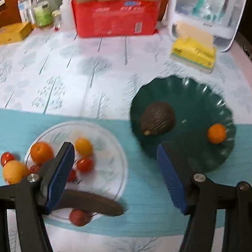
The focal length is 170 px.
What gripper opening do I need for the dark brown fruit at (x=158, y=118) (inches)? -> approximately 2.6 inches
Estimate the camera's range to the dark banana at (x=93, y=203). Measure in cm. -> approximately 21.3 centimeters
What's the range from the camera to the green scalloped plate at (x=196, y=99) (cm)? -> approximately 35.9 centimeters
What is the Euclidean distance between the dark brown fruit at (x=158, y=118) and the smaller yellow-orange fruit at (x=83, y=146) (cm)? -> approximately 14.0 centimeters
